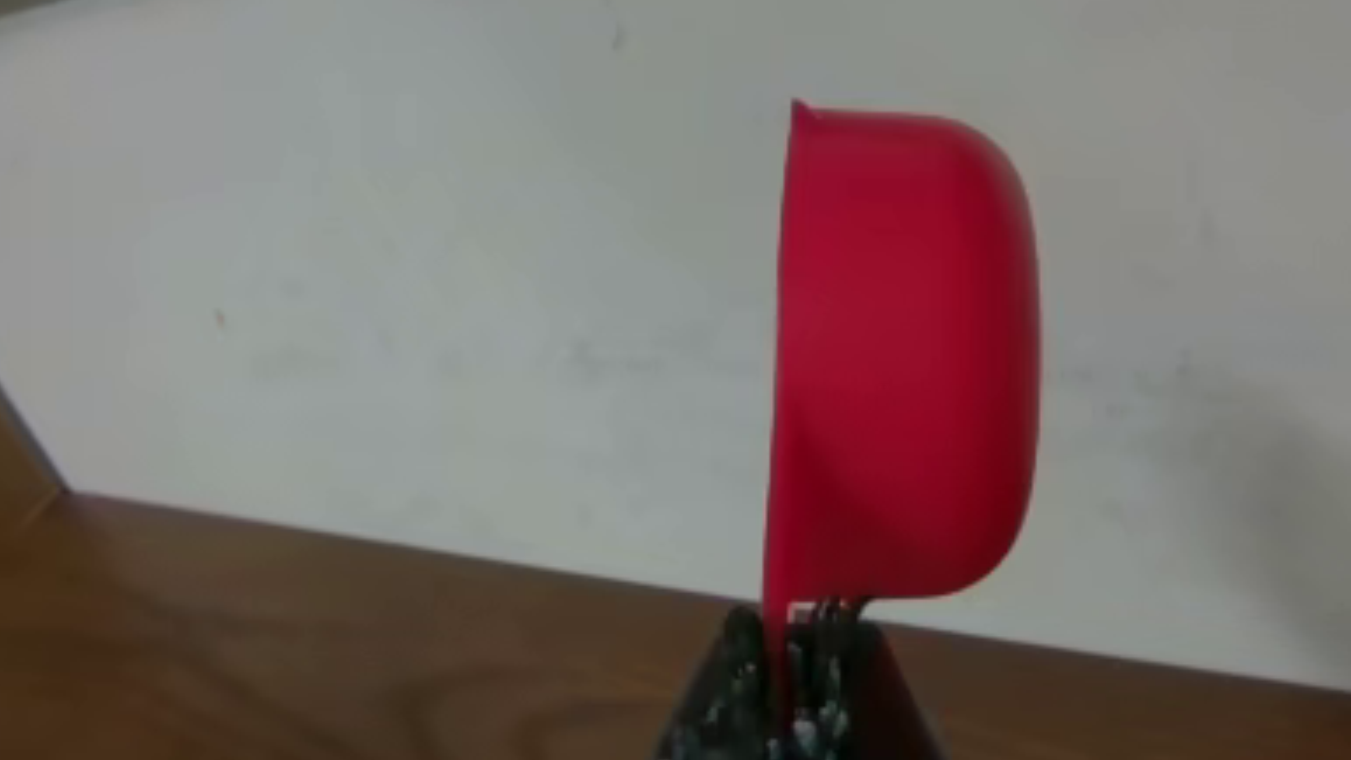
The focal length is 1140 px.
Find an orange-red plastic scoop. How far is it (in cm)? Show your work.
Position in the image: (904, 436)
Endpoints: (896, 595), (919, 116)
Size in pixels = sqrt((919 - 896)**2 + (595 - 116)**2) = 480 px
Physical size ~ 4.3 cm
Distance from the camera = focal length * physical size / size in pixels = 1140 * 4.3 / 480 = 10.2 cm
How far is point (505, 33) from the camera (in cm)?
45.5
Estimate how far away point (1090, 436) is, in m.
0.43
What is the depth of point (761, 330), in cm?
47.7
